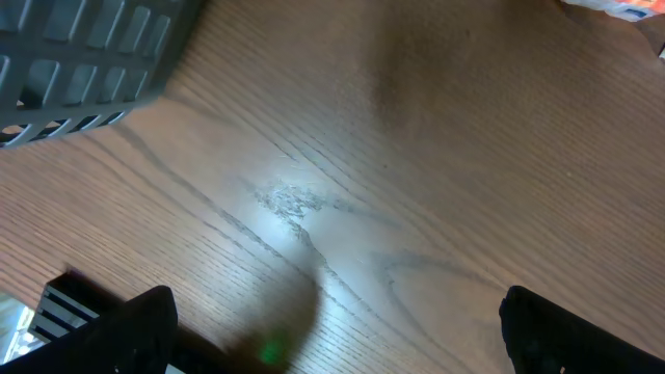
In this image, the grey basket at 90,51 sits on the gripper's left.
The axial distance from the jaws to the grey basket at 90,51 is 0.099 metres.
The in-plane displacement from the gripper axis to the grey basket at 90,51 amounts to 0.115 metres to the left and 0.061 metres up.
